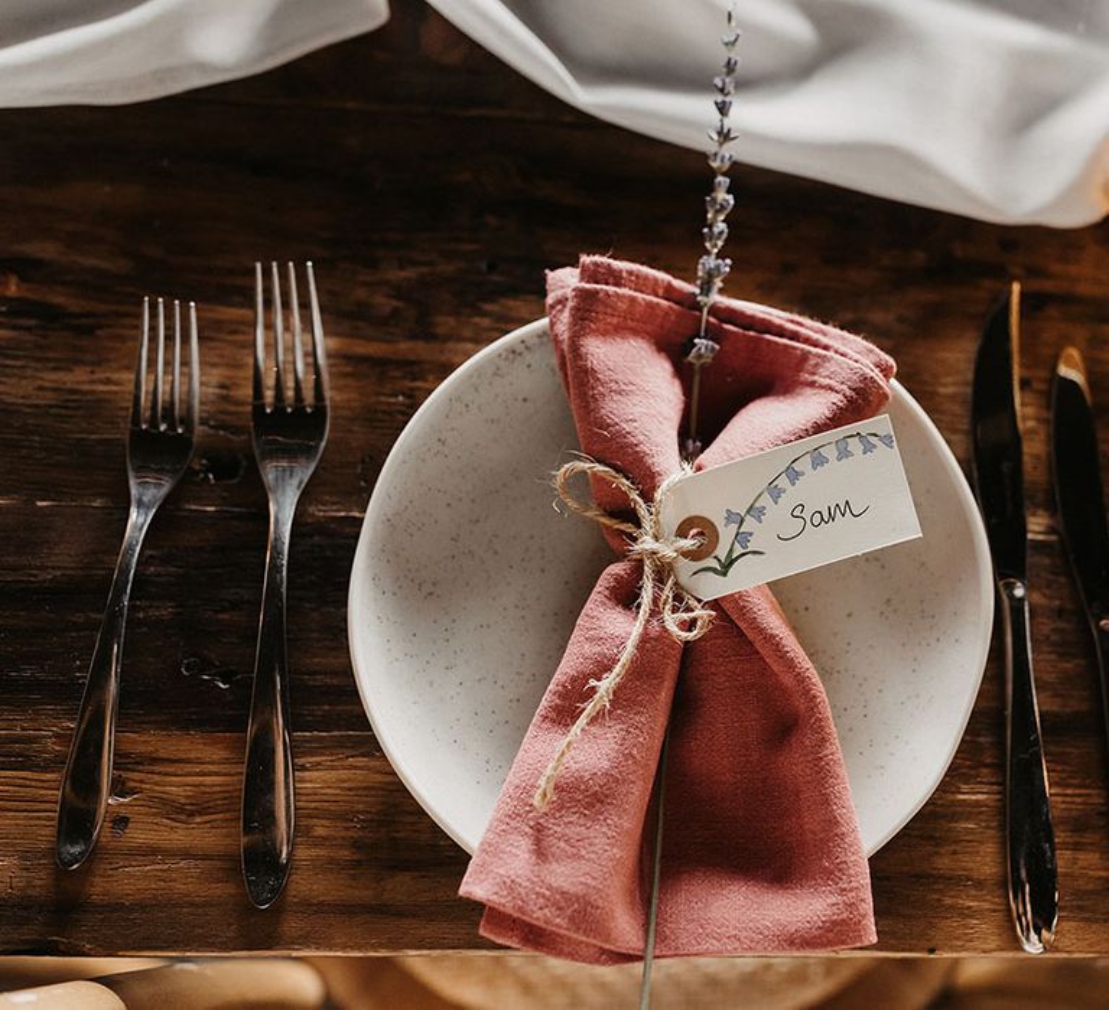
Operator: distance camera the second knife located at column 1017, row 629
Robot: 60.5 centimetres
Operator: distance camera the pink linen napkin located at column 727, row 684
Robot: 54.3 centimetres
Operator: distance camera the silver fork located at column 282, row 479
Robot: 59.8 centimetres
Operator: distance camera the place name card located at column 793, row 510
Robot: 52.8 centimetres
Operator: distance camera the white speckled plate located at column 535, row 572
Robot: 58.9 centimetres
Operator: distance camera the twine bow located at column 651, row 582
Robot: 53.2 centimetres
